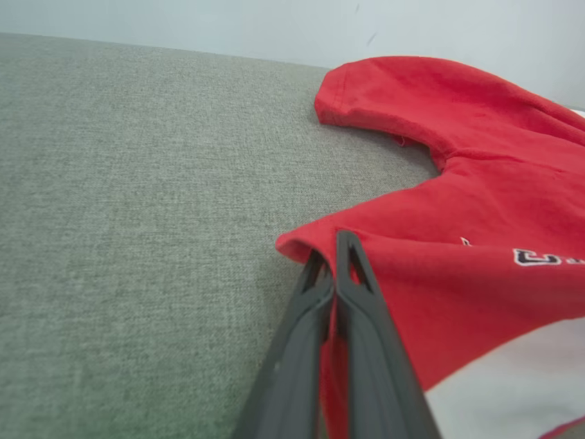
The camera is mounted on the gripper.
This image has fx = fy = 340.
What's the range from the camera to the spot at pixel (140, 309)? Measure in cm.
Looks like 11.8 cm.
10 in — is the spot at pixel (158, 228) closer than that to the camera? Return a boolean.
true
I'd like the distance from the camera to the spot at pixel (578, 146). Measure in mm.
That's 202 mm.
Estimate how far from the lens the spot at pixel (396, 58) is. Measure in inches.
I'd say 9.6 in.
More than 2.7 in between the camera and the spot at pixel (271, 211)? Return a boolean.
true
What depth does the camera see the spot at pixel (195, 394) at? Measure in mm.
105 mm from the camera.
